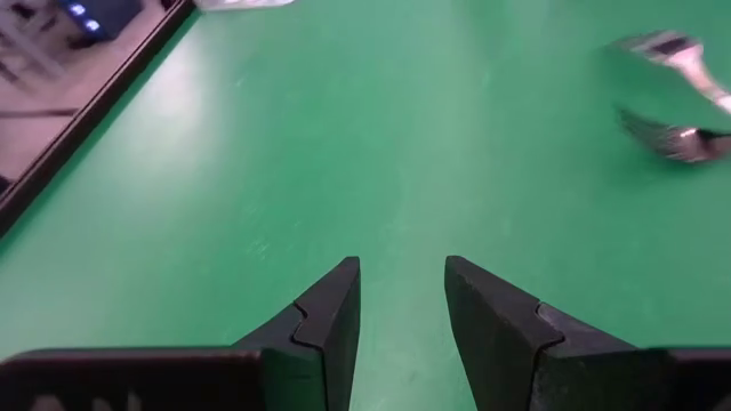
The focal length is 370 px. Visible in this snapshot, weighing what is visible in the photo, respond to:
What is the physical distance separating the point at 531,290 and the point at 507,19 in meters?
0.26

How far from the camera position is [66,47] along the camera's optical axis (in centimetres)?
292.2

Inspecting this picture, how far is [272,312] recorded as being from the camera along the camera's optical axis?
9.57 inches

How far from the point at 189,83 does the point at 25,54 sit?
3233mm

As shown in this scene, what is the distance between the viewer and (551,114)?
266mm

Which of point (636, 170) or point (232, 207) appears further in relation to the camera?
point (232, 207)

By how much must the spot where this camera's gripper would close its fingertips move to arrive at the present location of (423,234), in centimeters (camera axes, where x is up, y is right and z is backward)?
(0.2, 2.5, -13.4)

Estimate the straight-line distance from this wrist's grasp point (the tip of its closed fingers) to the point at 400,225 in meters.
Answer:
0.14

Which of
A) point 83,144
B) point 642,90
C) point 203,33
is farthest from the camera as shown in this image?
point 203,33

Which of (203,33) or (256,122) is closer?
(256,122)

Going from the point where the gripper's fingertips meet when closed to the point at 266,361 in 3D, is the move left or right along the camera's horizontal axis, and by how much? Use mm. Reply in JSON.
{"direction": "left", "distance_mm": 20}

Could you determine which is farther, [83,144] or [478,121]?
[83,144]

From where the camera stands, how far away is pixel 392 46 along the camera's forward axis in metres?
0.36

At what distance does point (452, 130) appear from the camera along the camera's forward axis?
0.932 feet

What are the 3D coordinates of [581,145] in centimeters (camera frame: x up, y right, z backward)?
(4.3, 14.2, -24.6)

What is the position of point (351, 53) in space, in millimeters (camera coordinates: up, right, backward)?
(160, -18, -378)

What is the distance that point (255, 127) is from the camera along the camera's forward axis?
35.5cm

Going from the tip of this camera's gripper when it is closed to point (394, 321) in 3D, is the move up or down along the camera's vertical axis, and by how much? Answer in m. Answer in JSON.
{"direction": "down", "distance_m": 0.047}

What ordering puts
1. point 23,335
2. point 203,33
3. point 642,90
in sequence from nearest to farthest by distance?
point 642,90, point 23,335, point 203,33

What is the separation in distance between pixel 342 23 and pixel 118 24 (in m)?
3.21

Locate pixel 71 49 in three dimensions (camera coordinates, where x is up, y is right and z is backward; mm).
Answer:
(1251, -2331, -2865)

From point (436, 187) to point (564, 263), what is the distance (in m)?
0.09

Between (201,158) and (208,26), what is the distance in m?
0.26

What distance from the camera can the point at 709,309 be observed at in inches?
6.99

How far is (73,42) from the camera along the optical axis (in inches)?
113.82

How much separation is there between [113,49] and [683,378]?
134.94 inches

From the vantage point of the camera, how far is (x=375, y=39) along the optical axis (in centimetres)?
37.9
